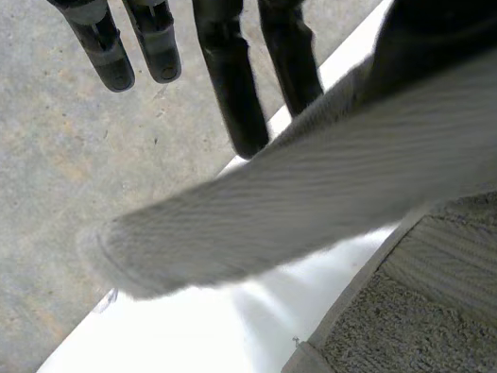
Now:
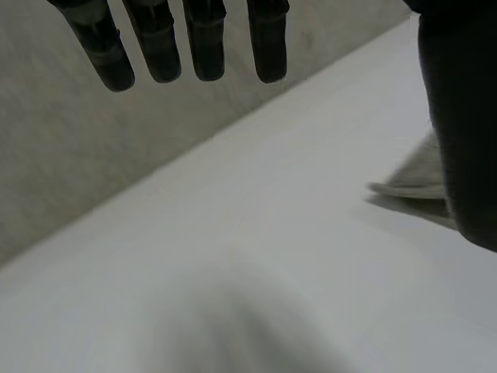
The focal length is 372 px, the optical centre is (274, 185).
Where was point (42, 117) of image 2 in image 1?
[63, 156]
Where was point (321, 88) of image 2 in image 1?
[375, 33]
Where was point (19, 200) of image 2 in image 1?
[63, 259]
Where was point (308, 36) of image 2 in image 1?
out of view
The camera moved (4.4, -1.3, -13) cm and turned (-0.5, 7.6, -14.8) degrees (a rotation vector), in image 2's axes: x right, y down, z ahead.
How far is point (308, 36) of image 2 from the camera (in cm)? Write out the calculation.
In image 1: out of view, so can't triangulate
Estimated depth ≈ 78.9 cm
